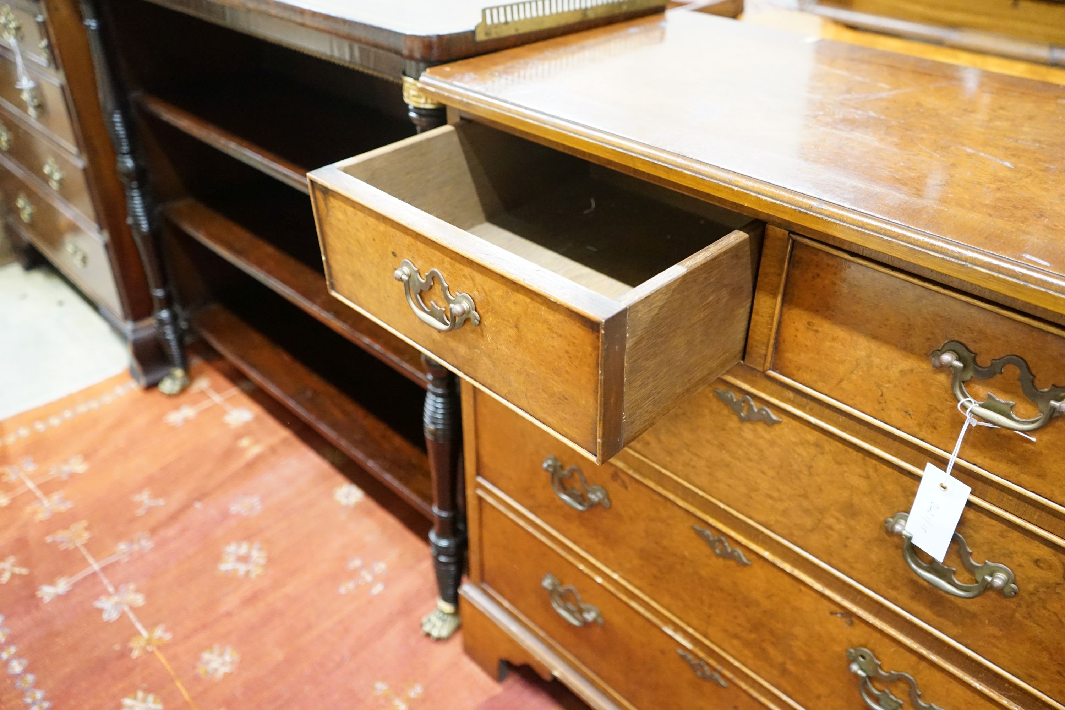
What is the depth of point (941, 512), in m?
0.557
